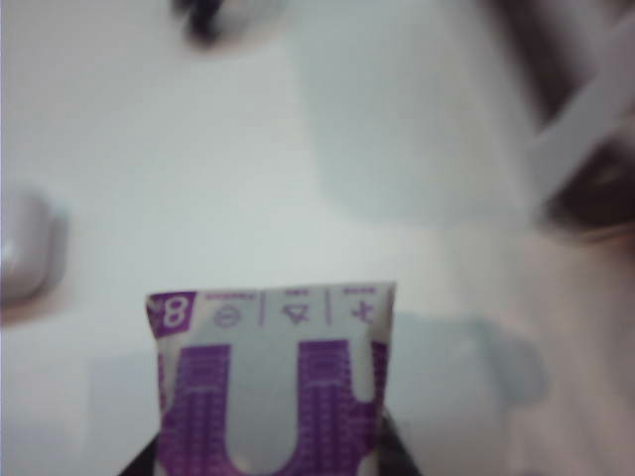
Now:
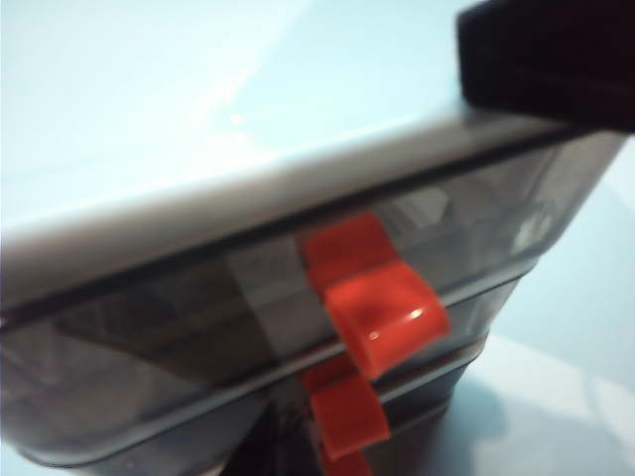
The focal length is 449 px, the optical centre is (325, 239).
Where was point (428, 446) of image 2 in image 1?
out of view
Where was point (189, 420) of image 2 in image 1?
out of view
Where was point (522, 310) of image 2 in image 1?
out of view
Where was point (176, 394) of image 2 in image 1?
out of view
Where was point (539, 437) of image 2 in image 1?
out of view
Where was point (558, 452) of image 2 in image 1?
out of view
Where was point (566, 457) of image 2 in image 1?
out of view
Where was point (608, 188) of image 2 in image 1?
out of view
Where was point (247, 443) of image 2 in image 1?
on the gripper
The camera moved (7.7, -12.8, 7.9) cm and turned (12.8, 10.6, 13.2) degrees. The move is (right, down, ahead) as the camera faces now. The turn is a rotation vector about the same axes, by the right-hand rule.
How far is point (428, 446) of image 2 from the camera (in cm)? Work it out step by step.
Match in image 1: out of view, so can't triangulate
Depth by eye: about 18.3 cm
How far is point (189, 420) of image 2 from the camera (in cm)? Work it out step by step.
Match in image 1: out of view, so can't triangulate
Depth by eye: about 9.0 cm
